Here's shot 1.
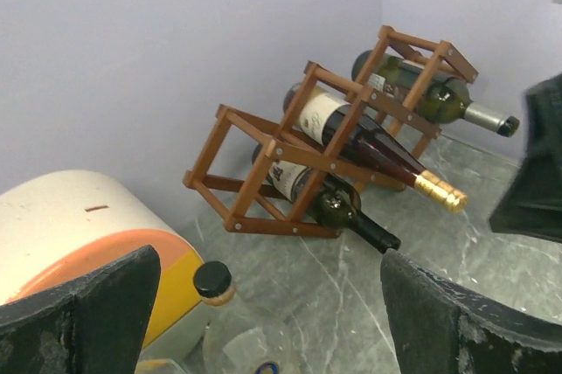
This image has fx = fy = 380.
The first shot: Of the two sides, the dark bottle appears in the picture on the right.
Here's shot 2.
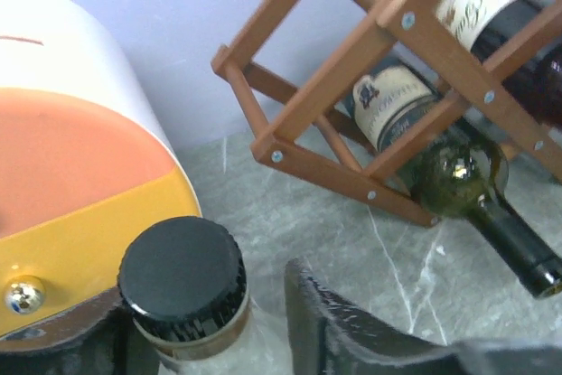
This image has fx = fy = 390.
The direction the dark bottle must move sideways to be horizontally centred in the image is left.
